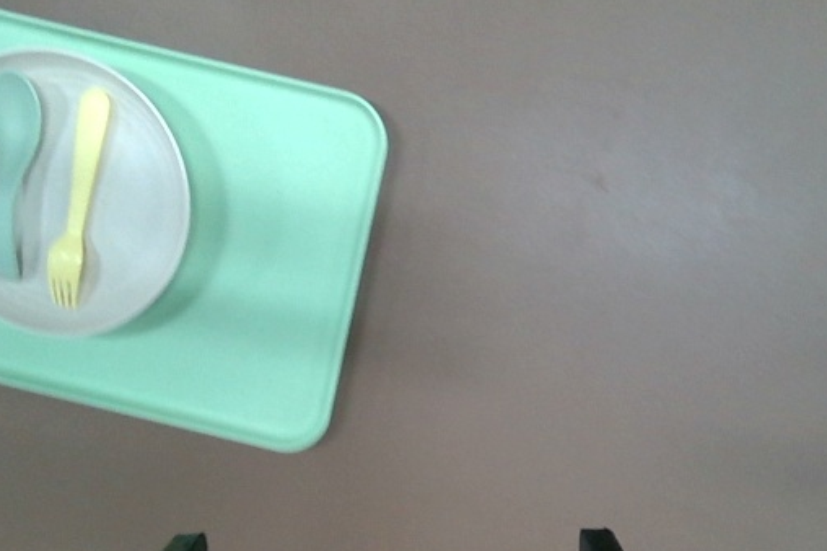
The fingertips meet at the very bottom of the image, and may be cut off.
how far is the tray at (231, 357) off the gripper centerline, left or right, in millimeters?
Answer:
140 to the left
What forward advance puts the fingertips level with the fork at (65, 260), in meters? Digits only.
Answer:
0.299
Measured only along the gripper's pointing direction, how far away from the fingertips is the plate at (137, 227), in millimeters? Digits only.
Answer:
304
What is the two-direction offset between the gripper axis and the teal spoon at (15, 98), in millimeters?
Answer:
273 to the left, 174 up
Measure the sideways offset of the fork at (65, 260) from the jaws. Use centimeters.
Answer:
25.4 to the left
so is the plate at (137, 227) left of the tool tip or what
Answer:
Yes
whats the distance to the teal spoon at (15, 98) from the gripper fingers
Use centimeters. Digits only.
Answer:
43.1
